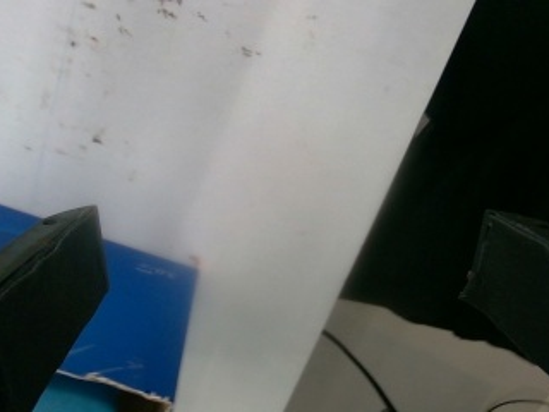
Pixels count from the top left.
Where along the depth axis is the spot at (318, 145), counting from the camera (centimeters)? Digits only. Answer: 33.1
The spot at (95, 167) and the spot at (428, 395): which of them is farther from the lens? Answer: spot at (428, 395)
From the spot at (416, 369), how far is the spot at (318, 145) (centimeters)? Digits only. Answer: 114.2
Does the spot at (343, 395) appear closer to the camera than the spot at (249, 234) in this picture? Reply YES or NO. Answer: NO
